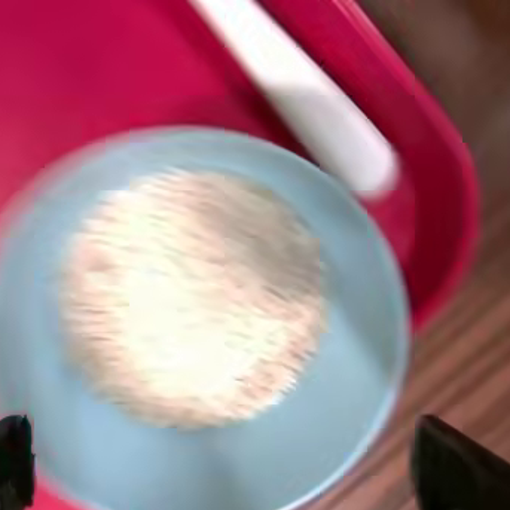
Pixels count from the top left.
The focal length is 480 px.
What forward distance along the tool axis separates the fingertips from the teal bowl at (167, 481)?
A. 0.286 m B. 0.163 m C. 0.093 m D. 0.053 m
D.
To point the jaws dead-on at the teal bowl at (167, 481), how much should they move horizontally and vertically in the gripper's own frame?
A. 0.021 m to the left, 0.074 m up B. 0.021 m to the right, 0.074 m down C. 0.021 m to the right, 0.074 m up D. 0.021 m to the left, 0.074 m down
D.
